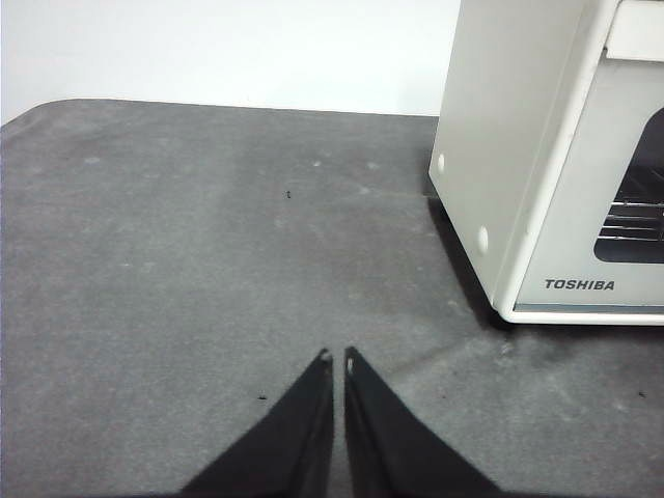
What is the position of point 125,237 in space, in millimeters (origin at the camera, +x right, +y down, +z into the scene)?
(-173, -10, 380)

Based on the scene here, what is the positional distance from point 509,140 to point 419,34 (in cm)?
44.5

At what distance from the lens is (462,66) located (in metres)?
0.357

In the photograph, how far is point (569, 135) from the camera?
21.8cm

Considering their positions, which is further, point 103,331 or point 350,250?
point 350,250

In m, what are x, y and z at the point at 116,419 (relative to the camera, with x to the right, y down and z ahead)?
(-0.113, 0.086, 0.240)

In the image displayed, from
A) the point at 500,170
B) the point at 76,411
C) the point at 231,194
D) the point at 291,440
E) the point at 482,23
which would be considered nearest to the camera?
the point at 291,440

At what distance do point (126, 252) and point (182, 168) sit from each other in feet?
0.529

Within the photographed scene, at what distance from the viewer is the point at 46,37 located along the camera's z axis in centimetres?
62.7

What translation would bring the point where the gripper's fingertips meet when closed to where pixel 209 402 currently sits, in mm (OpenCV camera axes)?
(-71, 52, 129)

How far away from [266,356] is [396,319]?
0.091 metres

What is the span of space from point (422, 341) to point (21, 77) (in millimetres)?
676

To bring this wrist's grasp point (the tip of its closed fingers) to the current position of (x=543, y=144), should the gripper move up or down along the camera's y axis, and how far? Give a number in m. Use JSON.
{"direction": "up", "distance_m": 0.081}

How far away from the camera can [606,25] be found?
19.2 centimetres

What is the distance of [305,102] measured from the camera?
0.689 metres

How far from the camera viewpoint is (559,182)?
0.232m

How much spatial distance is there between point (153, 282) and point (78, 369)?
0.271 ft

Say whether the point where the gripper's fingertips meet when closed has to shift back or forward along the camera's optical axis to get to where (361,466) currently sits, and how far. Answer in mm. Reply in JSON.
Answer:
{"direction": "back", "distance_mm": 34}

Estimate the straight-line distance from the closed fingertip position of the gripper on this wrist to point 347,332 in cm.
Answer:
18.2

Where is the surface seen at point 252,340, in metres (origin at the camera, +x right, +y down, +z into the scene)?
(-0.054, 0.057, 0.292)

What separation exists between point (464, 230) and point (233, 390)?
19.2 cm

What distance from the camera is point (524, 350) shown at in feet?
0.979

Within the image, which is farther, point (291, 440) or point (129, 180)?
point (129, 180)

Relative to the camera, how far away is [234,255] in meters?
0.367

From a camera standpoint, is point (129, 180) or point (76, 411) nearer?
point (76, 411)

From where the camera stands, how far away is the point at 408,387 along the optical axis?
26.8 cm

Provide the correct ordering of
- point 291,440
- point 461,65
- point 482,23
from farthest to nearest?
point 461,65 → point 482,23 → point 291,440
